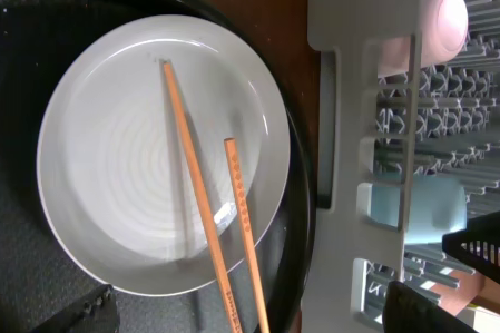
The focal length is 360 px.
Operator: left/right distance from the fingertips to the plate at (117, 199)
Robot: Left by 0.088 m
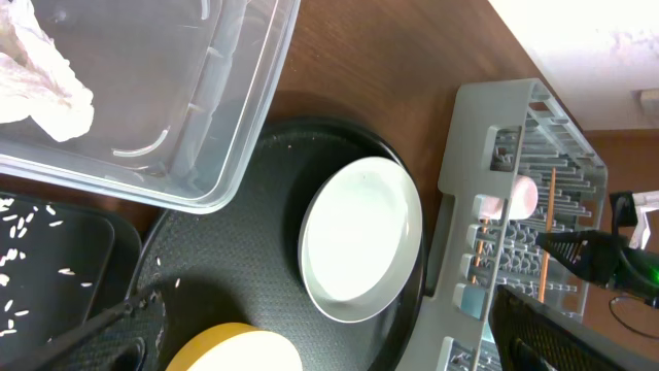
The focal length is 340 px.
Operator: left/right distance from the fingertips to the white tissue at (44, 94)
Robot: Left by 0.140 m
